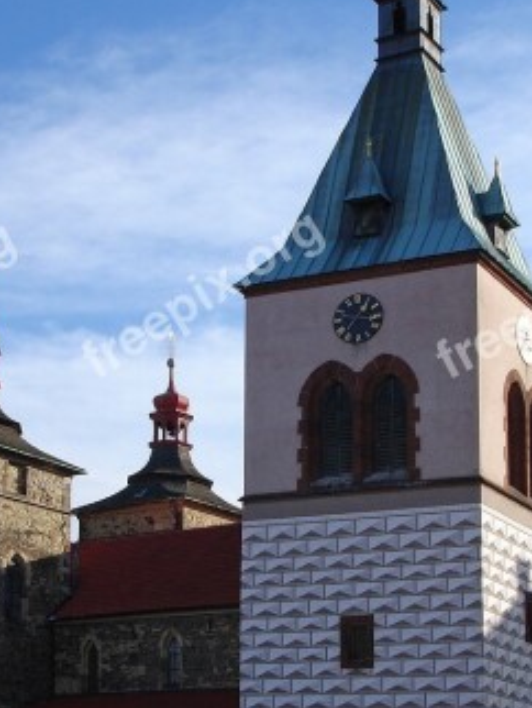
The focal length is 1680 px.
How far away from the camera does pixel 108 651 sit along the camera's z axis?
45.9 m

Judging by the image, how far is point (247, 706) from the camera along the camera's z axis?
103ft

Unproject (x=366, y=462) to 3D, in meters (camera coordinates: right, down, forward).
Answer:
(1.87, 2.03, 31.45)

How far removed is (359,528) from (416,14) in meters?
11.2

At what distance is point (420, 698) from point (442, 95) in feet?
40.9

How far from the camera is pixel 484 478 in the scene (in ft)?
99.7

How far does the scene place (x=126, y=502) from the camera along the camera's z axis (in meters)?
58.4

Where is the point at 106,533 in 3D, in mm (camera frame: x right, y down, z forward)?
(-5620, 6318, 59243)

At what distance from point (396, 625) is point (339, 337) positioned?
18.8ft

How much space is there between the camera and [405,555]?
30.5 m

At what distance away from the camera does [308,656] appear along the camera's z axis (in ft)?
102

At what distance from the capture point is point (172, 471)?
60.0 m

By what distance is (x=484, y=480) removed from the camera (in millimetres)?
30358

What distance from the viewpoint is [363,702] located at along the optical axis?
30.2 m

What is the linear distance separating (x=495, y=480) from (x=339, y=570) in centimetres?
333

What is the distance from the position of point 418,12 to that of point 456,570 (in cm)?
1213

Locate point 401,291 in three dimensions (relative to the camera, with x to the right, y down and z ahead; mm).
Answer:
(2566, -1189, 31942)

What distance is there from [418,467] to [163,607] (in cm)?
1508
